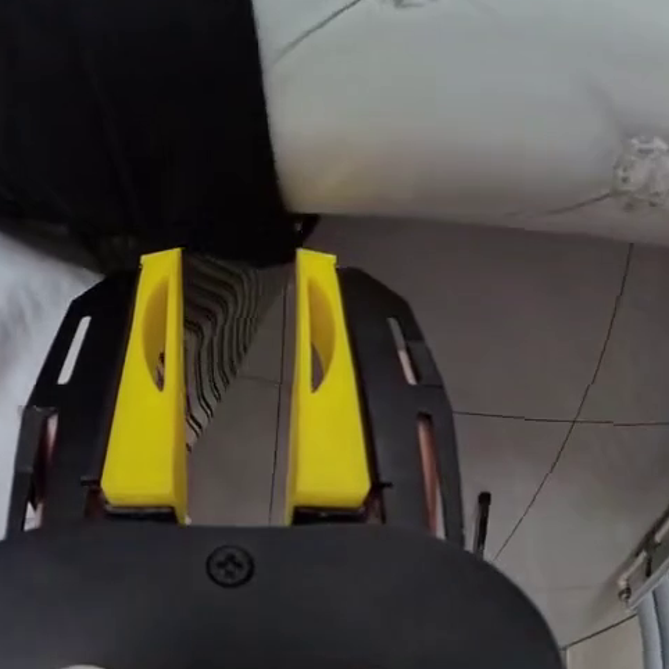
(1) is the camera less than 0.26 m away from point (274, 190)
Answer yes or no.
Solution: yes
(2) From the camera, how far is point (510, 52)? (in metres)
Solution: Somewhere near 0.130 m.
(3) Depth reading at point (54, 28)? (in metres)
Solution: About 0.121 m.
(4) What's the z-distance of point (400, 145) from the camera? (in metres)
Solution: Estimated at 0.160 m.
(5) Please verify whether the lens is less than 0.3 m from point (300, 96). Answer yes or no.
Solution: yes
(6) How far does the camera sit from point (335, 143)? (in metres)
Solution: Somewhere near 0.162 m.
